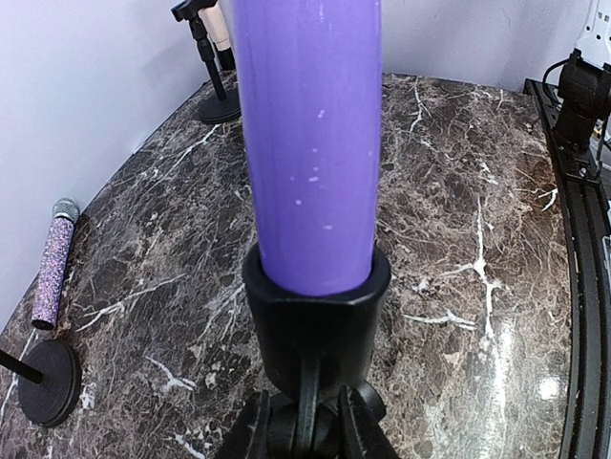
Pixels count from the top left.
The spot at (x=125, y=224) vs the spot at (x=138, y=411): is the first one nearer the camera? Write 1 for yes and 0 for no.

0

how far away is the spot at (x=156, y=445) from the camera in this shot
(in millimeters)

244 mm

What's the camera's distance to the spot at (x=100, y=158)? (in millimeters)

521 mm

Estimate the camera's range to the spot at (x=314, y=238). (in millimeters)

72 mm

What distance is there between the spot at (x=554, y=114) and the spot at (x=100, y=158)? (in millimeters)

819 mm

